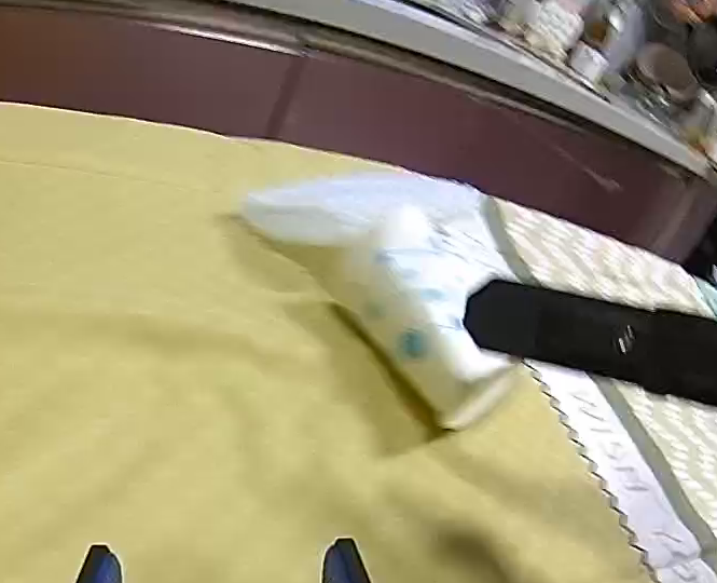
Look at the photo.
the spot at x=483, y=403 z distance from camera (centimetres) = 24.1
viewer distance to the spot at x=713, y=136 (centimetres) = 192.8
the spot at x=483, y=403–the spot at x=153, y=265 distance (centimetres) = 13.7
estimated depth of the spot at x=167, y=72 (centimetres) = 60.5
